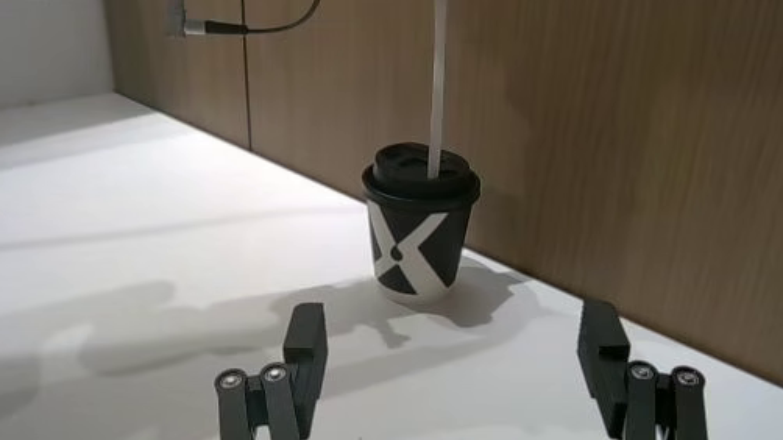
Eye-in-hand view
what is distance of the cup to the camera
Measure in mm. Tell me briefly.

That's 433 millimetres.

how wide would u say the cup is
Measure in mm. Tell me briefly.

73 millimetres

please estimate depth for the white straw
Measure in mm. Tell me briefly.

That's 440 millimetres.

